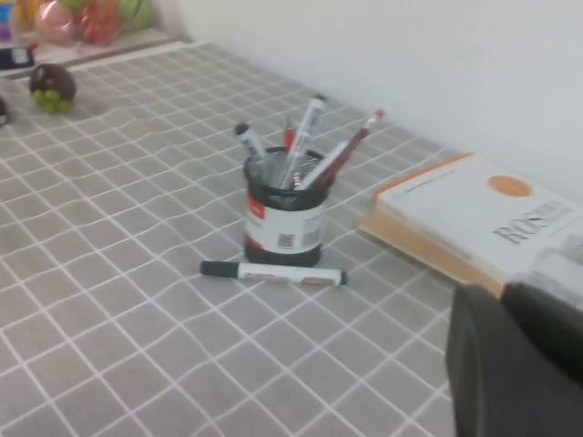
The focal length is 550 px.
Locate the holder with one point. If something is missing from the image, reply 'null'.
284,218
Quick one: depth of point 283,421? A rough figure will do.
39 centimeters.
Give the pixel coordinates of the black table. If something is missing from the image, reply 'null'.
null
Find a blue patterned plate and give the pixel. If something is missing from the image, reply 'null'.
null
Checking: how far is point 166,32 from my camera right now? A rough figure will do.
121 centimeters.
What distance separates the pen at 273,272 from the camera? A rough figure will do. If something is missing from the image, reply 'null'.
52 centimeters.
